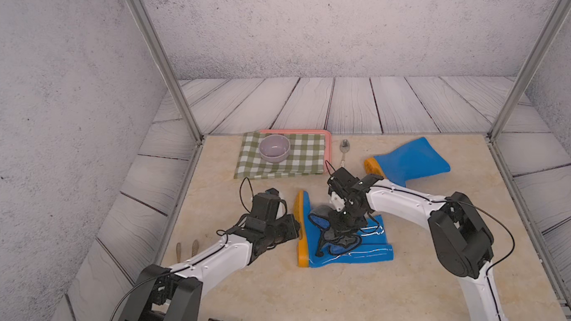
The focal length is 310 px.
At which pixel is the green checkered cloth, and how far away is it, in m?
(306, 156), 1.160 m
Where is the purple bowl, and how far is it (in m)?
(274, 148), 1.139 m
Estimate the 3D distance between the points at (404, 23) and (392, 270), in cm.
72.6
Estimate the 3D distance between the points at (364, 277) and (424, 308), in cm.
17.0
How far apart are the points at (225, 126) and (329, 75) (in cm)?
47.8
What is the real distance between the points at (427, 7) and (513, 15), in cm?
25.7
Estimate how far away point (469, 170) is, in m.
1.120
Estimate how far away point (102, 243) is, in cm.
74.5
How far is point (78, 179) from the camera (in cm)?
67.7
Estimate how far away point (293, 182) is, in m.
1.088
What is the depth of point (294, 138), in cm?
121.1
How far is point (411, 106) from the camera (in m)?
1.177
